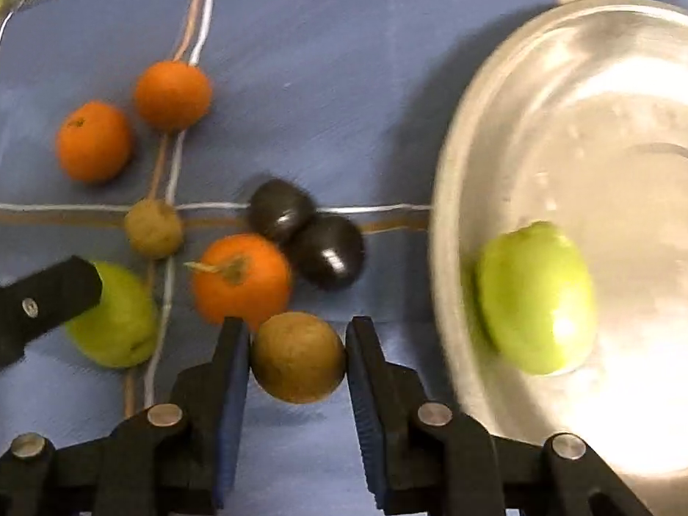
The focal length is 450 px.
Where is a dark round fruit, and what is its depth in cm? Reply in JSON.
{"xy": [324, 252], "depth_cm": 15.8}
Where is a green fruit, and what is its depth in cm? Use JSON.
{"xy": [537, 298], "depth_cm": 12.1}
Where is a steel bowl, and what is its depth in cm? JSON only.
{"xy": [623, 122], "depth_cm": 16.1}
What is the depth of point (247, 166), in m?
0.196
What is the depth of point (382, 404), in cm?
8.3
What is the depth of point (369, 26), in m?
0.205
